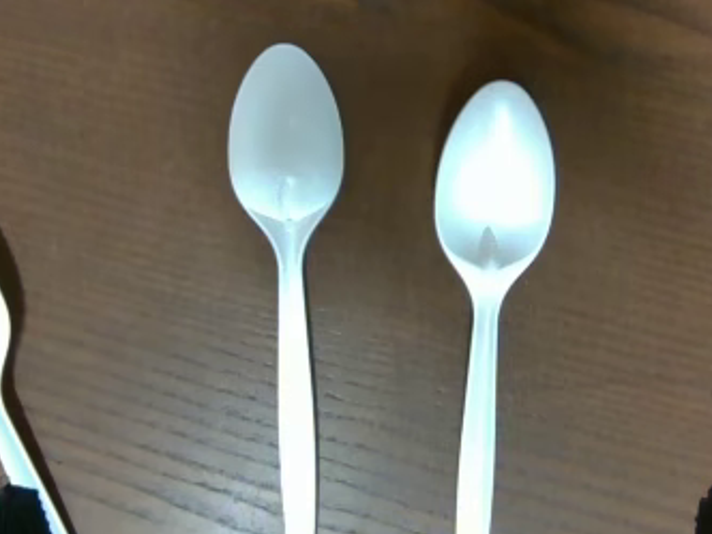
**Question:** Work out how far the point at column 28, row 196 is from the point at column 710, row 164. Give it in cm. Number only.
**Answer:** 23

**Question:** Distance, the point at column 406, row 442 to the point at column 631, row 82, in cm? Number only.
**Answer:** 14

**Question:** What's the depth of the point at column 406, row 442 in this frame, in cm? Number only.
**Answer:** 23

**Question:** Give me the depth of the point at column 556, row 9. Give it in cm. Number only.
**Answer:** 23

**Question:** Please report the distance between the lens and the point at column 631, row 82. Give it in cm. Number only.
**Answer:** 23

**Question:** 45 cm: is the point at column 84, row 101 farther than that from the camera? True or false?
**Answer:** False

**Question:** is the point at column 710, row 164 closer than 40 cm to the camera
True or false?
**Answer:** True

